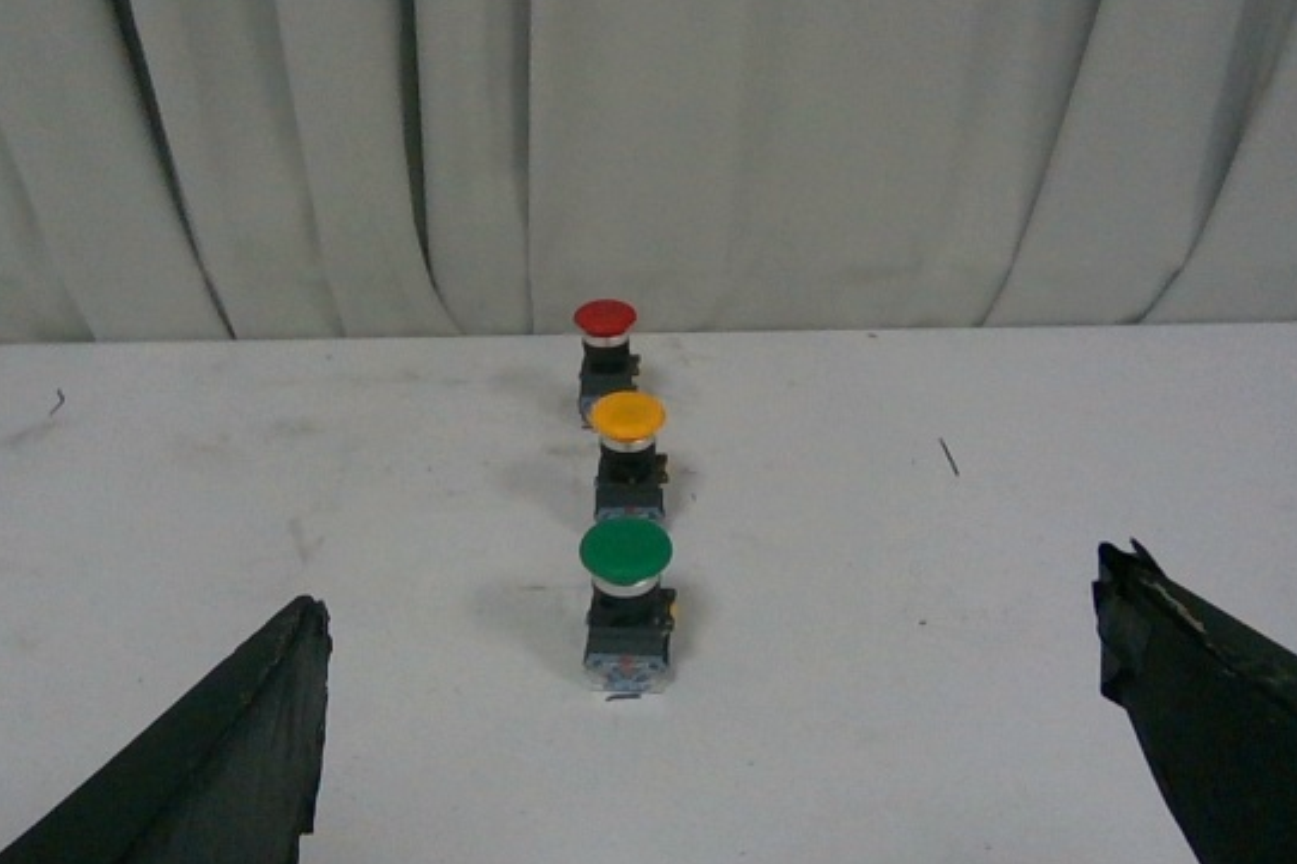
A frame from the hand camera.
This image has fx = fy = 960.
the yellow button near (x=625, y=417) distance from viewpoint	479 millimeters.
estimated width of the round cap near (x=625, y=554)	38 millimeters.
nearest pick (the red-capped button near (x=604, y=317), the round cap near (x=625, y=554))	The round cap.
range the yellow button near (x=625, y=417) to the round cap near (x=625, y=554)	102 millimeters.
